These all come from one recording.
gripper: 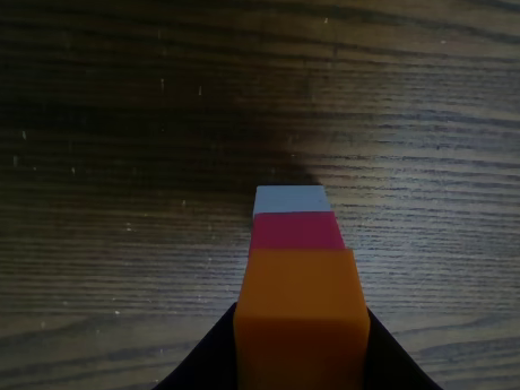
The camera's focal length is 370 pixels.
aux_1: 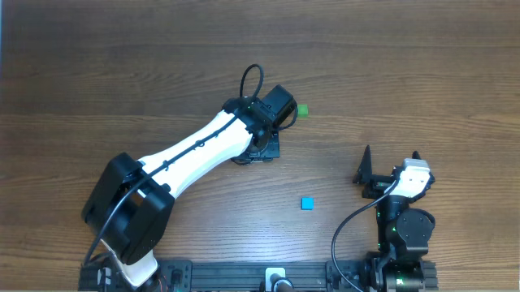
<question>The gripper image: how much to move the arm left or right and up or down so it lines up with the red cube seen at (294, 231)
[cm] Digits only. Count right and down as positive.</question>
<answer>[-0.1, -1.7]</answer>
